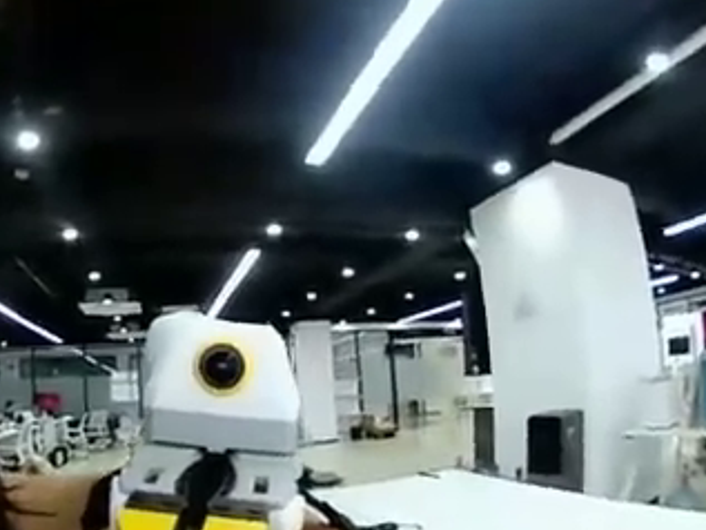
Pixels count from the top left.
A straight line from the surface at (533, 54) to the surface at (56, 208) would be 11.5 ft long.
The surface at (79, 259) is farther from the camera than the surface at (252, 384) by 12.0 ft.
From the look of it, the surface at (586, 214) is 10.3 ft from the camera.
From where the picture was taken, the surface at (600, 428) is about 8.6 ft away.
In camera coordinates, the surface at (573, 61) has a depth of 8.1 ft.
The range from the camera to the surface at (56, 208) is 10.2 ft.
The distance separating the surface at (600, 428) and the surface at (252, 384) is roughly 10.1 ft.
Relative to the camera, the surface at (533, 54) sits at a depth of 8.0 ft.
